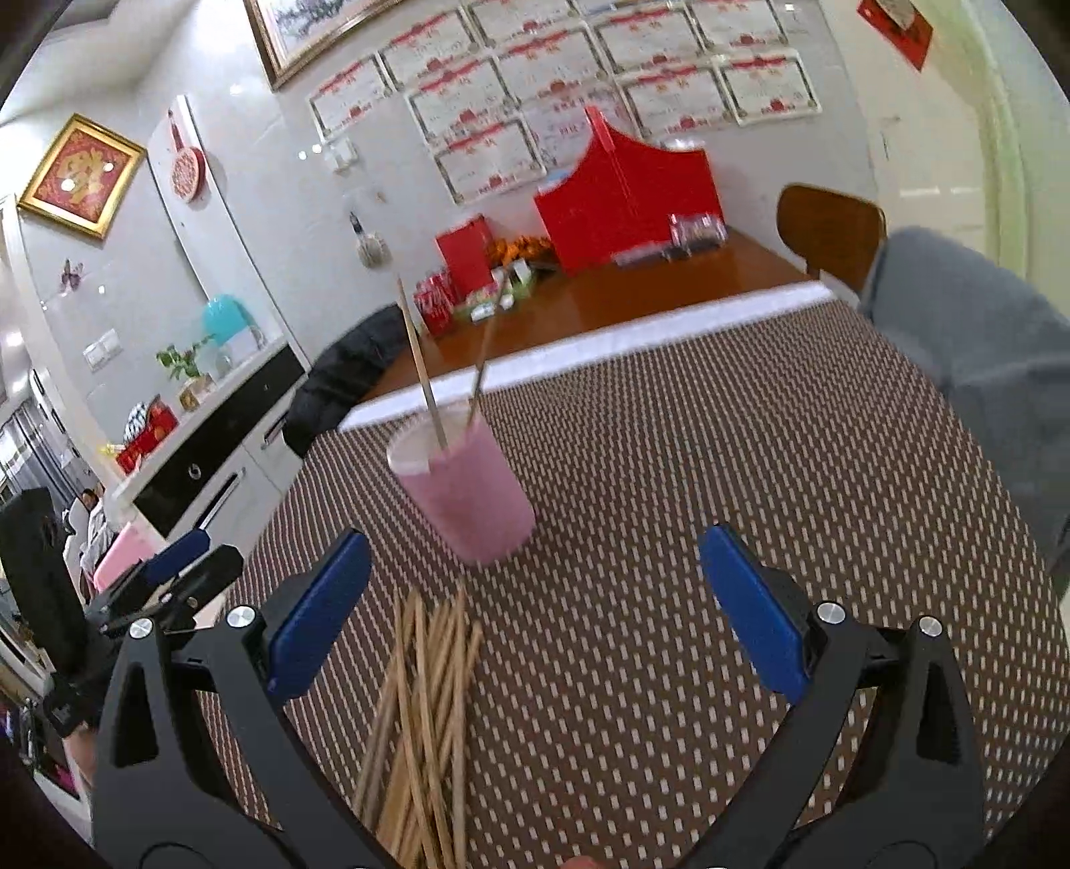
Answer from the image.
How far do you reckon the dotted cloth located at (x=622, y=713) is from the pink cup located at (x=466, y=490)?
18.3 cm
Along its longest axis, how long is the pink cup located at (x=466, y=490)?
13.4 cm
The pink cup located at (x=466, y=490) and the dotted cloth located at (x=622, y=713): which one is nearer to the camera?
the dotted cloth
Test: the pink cup located at (x=466, y=490) width greater than 10 cm?
no
